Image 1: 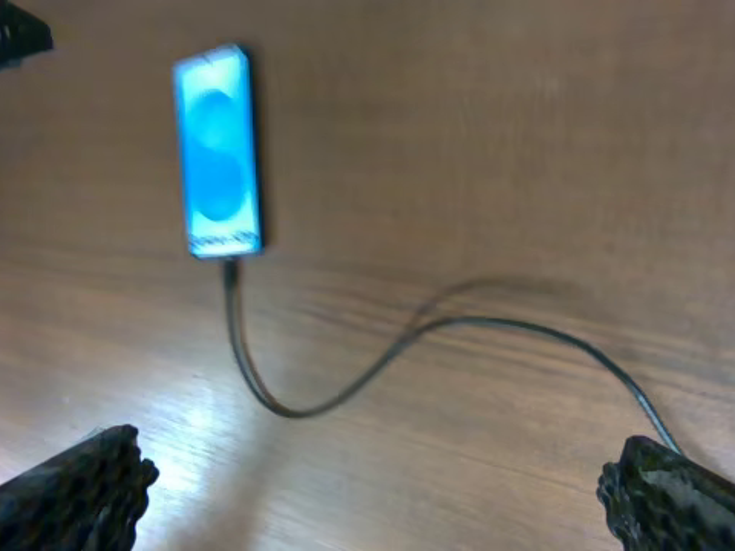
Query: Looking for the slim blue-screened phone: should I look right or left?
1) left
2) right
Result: 1
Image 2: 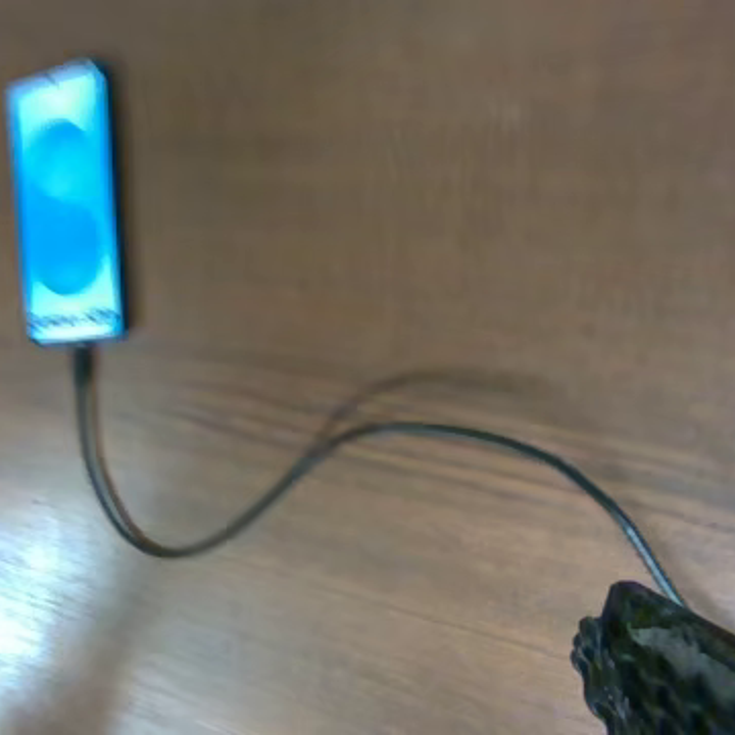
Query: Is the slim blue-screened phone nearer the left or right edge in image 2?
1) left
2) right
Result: 1
